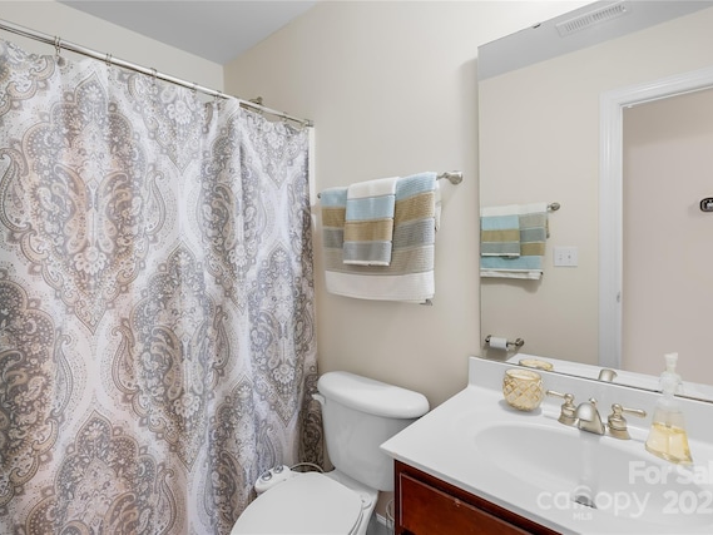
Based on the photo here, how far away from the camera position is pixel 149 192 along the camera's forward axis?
120 cm

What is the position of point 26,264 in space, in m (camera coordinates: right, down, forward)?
(-0.91, -0.01, 0.98)

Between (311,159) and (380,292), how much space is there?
765 millimetres

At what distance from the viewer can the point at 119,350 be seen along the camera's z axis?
45.3 inches

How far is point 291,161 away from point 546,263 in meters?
1.12

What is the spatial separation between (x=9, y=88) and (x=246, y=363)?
1094 mm

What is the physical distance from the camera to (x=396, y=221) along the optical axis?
1292mm

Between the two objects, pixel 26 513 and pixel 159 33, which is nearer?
pixel 26 513

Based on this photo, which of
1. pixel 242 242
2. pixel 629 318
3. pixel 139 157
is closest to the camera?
pixel 629 318

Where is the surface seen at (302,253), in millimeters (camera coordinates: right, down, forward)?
(-253, -65, 1661)

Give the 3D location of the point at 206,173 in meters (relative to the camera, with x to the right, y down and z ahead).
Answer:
(-0.58, -0.36, 1.36)

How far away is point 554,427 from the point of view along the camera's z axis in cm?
94

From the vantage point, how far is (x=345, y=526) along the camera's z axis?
1.08 metres

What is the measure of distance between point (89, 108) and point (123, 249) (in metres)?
0.44

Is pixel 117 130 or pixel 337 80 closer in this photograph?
pixel 117 130

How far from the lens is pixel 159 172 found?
1.22 metres

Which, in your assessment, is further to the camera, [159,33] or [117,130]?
[159,33]

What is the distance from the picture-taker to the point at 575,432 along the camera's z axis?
36.0 inches

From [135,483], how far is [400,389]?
0.96m

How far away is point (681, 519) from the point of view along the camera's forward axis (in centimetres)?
72

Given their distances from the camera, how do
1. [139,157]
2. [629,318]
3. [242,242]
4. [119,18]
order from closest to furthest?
1. [629,318]
2. [139,157]
3. [242,242]
4. [119,18]

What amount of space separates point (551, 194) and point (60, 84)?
4.88 feet

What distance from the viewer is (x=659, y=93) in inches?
35.9
